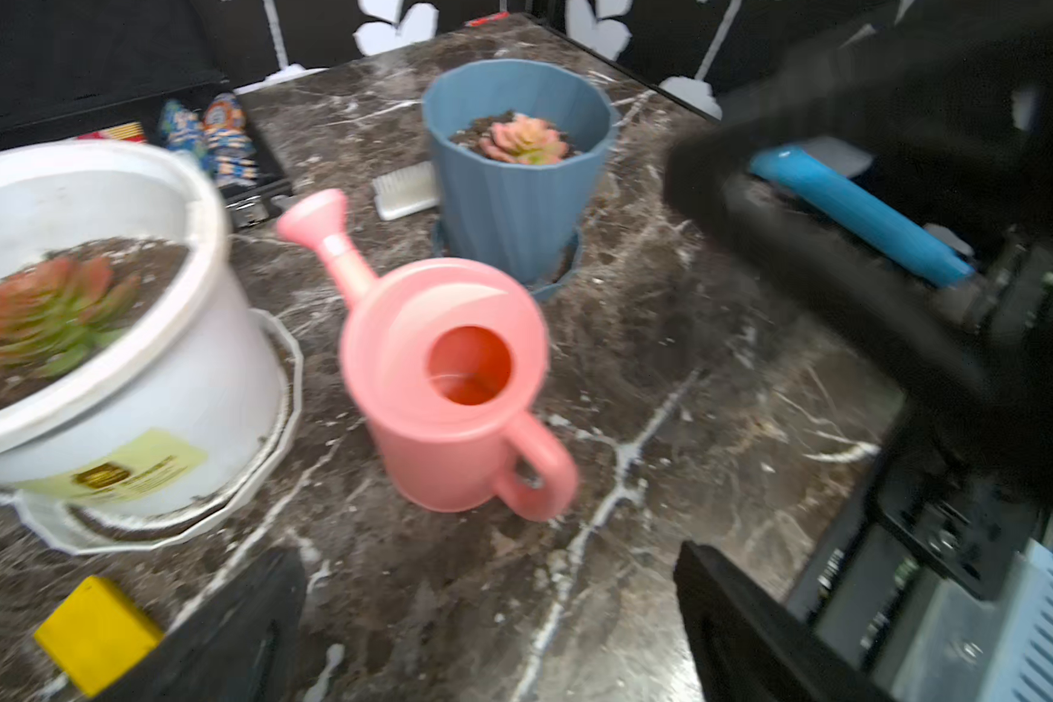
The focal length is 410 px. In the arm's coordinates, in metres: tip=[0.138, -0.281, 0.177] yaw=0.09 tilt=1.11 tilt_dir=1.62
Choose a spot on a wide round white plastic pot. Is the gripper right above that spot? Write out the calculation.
Wide round white plastic pot: pixel (186, 380)
Going straight down, the gripper lands at: (468, 616)
Gap right in the image ≈ -0.135 m
Gap up in the image ≈ 0.080 m
Image right, in the arm's axes = (cos(yaw), sin(yaw)) = (cos(0.09), sin(0.09)) = (0.996, 0.090)
Image up, in the arm's axes = (-sin(yaw), cos(yaw)) = (-0.090, 0.996)
Move = gap right · image right + gap up · image up = -0.135 · (0.996, 0.090) + 0.080 · (-0.090, 0.996) = (-0.142, 0.068) m
New position = tip + move = (0.138, -0.281) + (-0.142, 0.068) = (-0.004, -0.213) m
Length of the move = √((-0.142)² + 0.068²) = 0.157 m
Lined up (within 0.02 m)? 0.157 ≥ 0.02, so no
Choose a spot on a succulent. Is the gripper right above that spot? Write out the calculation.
Succulent: pixel (524, 141)
Going straight down, the gripper lands at: (468, 616)
Gap right in the image ≈ 0.032 m
Gap up in the image ≈ 0.266 m
Image right, in the arm's axes = (cos(yaw), sin(yaw)) = (cos(0.09), sin(0.09)) = (0.996, 0.090)
Image up, in the arm's axes = (-sin(yaw), cos(yaw)) = (-0.090, 0.996)
Move = gap right · image right + gap up · image up = 0.032 · (0.996, 0.090) + 0.266 · (-0.090, 0.996) = (0.008, 0.268) m
New position = tip + move = (0.138, -0.281) + (0.008, 0.268) = (0.146, -0.013) m
Length of the move = √(0.008² + 0.268²) = 0.268 m
Lined up (within 0.02 m)? 0.268 ≥ 0.02, so no
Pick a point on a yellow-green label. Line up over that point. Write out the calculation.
Yellow-green label: pixel (157, 458)
Going straight down, the gripper lands at: (468, 616)
Gap right in the image ≈ -0.155 m
Gap up in the image ≈ 0.057 m
Image right, in the arm's axes = (cos(yaw), sin(yaw)) = (cos(0.09), sin(0.09)) = (0.996, 0.090)
Image up, in the arm's axes = (-sin(yaw), cos(yaw)) = (-0.090, 0.996)
Move = gap right · image right + gap up · image up = -0.155 · (0.996, 0.090) + 0.057 · (-0.090, 0.996) = (-0.160, 0.043) m
New position = tip + move = (0.138, -0.281) + (-0.160, 0.043) = (-0.022, -0.238) m
Length of the move = √((-0.160)² + 0.043²) = 0.166 m
Lined up to begin with (within 0.02 m)? 0.166 ≥ 0.02, so no
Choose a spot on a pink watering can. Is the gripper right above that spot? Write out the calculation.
Pink watering can: pixel (444, 337)
Going straight down, the gripper lands at: (468, 616)
Gap right in the image ≈ -0.017 m
Gap up in the image ≈ 0.094 m
Image right, in the arm's axes = (cos(yaw), sin(yaw)) = (cos(0.09), sin(0.09)) = (0.996, 0.090)
Image up, in the arm's axes = (-sin(yaw), cos(yaw)) = (-0.090, 0.996)
Move = gap right · image right + gap up · image up = -0.017 · (0.996, 0.090) + 0.094 · (-0.090, 0.996) = (-0.025, 0.092) m
New position = tip + move = (0.138, -0.281) + (-0.025, 0.092) = (0.113, -0.189) m
Length of the move = √((-0.025)² + 0.092²) = 0.095 m
Lined up (within 0.02 m)? 0.095 ≥ 0.02, so no
